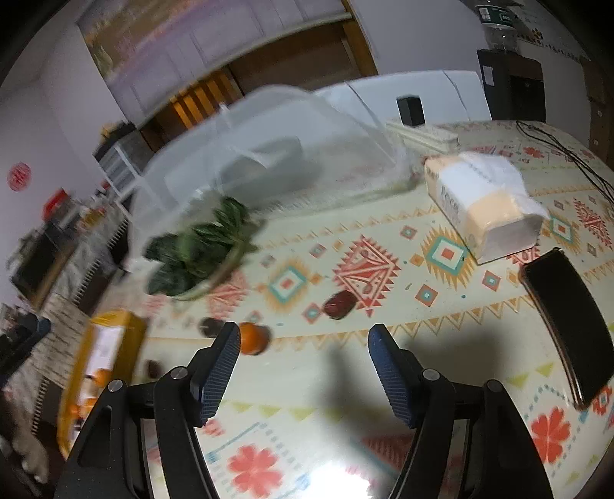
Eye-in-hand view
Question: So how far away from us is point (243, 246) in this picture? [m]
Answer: 0.365 m

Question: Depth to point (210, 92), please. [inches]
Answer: 43.5 in

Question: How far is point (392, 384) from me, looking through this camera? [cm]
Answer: 8.1 cm

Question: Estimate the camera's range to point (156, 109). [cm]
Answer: 102.8 cm

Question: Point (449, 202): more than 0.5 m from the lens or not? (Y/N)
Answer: N

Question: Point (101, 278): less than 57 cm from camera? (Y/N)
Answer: N

